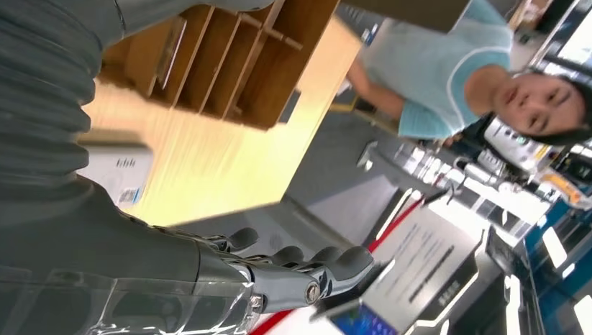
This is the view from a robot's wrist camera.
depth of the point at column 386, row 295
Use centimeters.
632.2 centimeters
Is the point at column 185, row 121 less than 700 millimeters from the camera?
yes
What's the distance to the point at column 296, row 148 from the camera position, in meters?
0.725 meters
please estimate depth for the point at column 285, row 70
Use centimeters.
34.2 centimeters
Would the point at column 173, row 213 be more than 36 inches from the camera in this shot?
no
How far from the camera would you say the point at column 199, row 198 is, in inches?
21.8 inches
